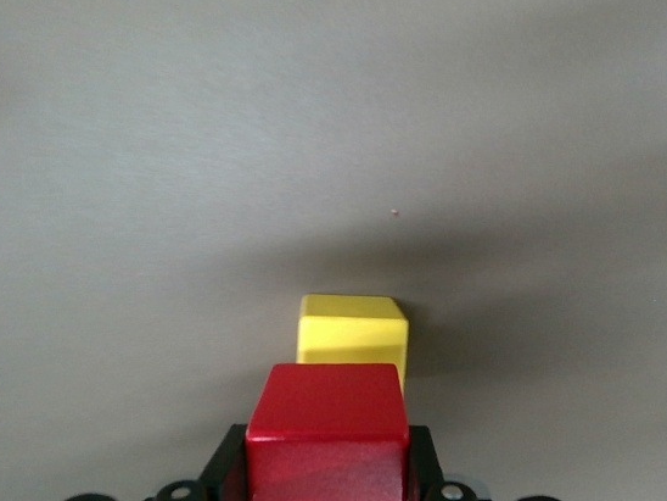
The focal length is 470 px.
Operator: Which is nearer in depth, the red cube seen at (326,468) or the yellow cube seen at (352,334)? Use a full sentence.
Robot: Looking at the red cube seen at (326,468) and the yellow cube seen at (352,334), what sits nearer the lens is the red cube.
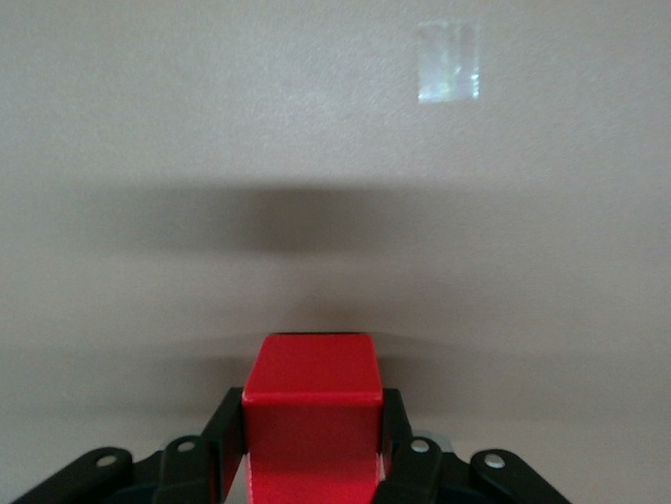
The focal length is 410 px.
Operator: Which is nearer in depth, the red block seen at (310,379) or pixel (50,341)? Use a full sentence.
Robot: Looking at the red block seen at (310,379) and pixel (50,341), what sits nearer the lens is the red block seen at (310,379).
